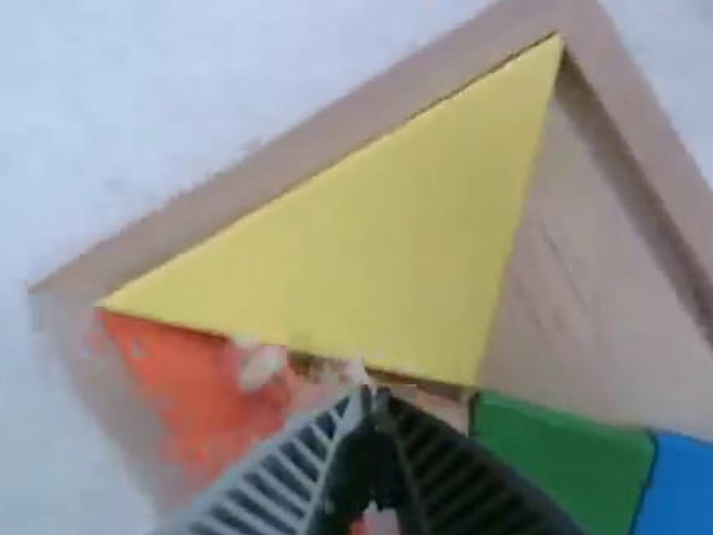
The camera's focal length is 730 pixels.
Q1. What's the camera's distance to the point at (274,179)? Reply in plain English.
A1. The point at (274,179) appears at a camera distance of 14.6 cm.

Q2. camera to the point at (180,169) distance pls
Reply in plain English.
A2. Along the camera's viewing axis, the point at (180,169) is 14.9 cm out.

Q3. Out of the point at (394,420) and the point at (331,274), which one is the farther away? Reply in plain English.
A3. For the point at (394,420) versus the point at (331,274), the deeper object is the point at (331,274).

